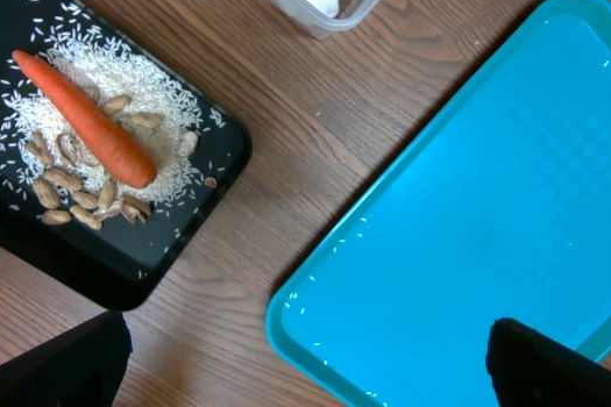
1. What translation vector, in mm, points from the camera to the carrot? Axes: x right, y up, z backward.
(-166, 58, -276)
